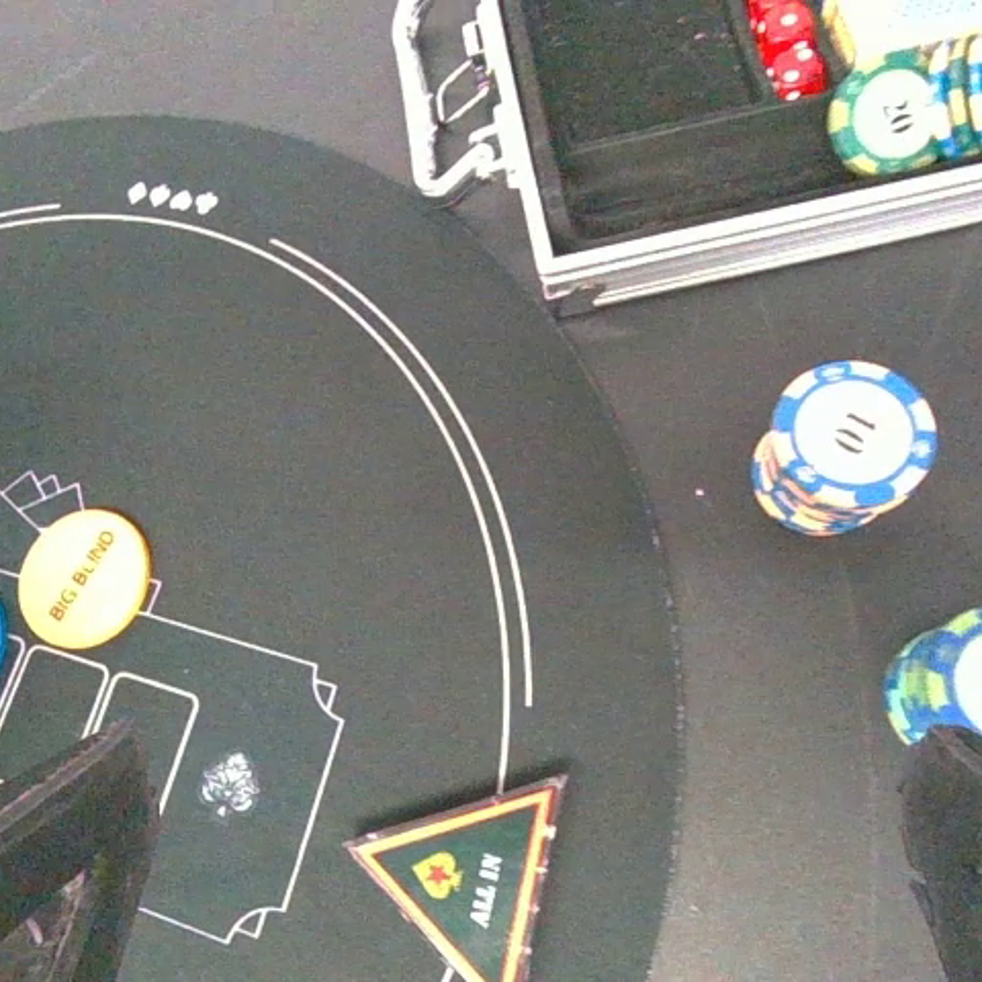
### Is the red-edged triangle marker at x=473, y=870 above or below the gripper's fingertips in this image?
Below

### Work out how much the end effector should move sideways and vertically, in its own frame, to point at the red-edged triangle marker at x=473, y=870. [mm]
Left: 13 mm / down: 124 mm

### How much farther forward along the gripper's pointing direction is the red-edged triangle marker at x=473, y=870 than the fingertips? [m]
Roughly 0.086 m

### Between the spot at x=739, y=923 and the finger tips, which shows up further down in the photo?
The spot at x=739, y=923

